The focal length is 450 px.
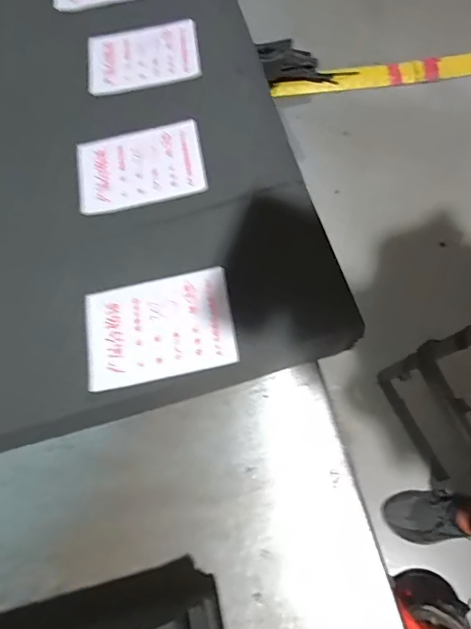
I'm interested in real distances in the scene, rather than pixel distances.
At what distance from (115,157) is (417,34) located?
71.78 inches

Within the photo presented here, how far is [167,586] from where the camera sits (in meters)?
0.343

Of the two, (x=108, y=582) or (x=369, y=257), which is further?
(x=369, y=257)

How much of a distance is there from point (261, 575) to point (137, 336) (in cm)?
19.6

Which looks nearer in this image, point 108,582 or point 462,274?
point 108,582

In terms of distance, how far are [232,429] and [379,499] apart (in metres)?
0.826

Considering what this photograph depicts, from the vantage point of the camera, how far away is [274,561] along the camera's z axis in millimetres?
347

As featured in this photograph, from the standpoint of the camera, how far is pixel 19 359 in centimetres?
61.9

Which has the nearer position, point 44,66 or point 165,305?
point 165,305

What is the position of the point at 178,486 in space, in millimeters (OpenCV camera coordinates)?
(-42, 133, 373)

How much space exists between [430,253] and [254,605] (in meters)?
1.137

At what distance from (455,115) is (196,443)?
1.380m

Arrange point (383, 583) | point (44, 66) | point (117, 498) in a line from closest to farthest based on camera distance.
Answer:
point (383, 583), point (117, 498), point (44, 66)

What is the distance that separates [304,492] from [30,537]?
8.39 inches

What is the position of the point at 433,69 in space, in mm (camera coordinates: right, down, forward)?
(671, -827, 1410)

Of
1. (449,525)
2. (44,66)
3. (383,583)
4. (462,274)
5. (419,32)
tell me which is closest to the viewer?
(383,583)

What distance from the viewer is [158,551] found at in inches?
14.19

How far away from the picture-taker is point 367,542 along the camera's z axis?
0.352m

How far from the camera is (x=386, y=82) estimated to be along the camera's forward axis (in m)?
1.422

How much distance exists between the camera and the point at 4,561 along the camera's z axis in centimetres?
37.8

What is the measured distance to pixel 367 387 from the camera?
1.159 meters

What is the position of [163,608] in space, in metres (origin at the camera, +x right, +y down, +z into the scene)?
(-0.046, 0.198, 0.332)

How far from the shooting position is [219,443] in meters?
0.376
